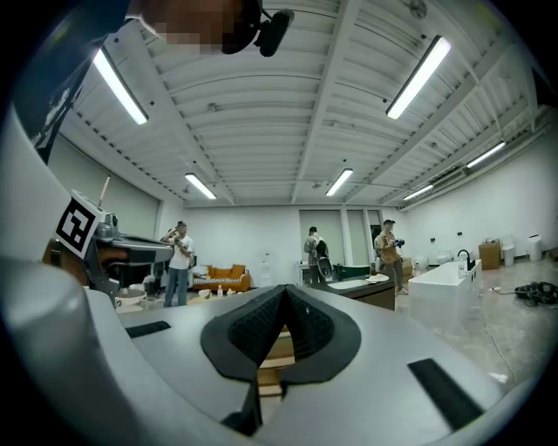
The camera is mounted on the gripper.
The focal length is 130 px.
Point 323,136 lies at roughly 1.86 metres from the camera.
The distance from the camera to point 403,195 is 3.77 metres.
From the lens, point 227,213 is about 4.17 metres away.
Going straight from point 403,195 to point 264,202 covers 4.94 metres.
